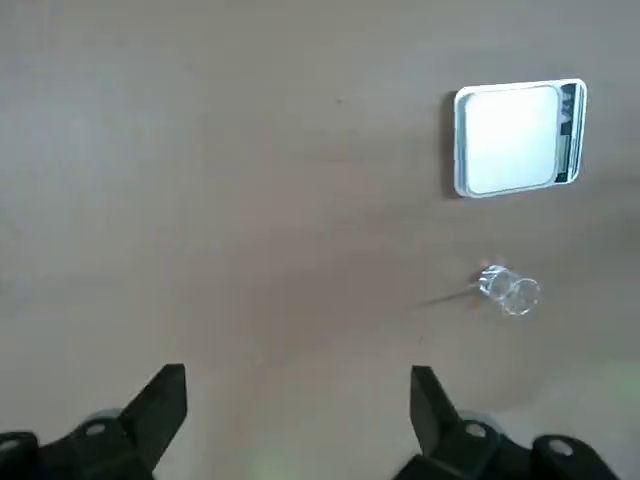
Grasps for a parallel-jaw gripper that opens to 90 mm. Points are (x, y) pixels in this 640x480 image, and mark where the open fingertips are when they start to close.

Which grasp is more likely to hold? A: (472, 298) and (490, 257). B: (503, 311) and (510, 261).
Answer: B

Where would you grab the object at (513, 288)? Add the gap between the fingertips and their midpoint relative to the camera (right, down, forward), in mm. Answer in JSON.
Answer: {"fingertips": [[496, 307], [517, 268]], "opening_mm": 73, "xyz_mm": [304, 70, 633]}

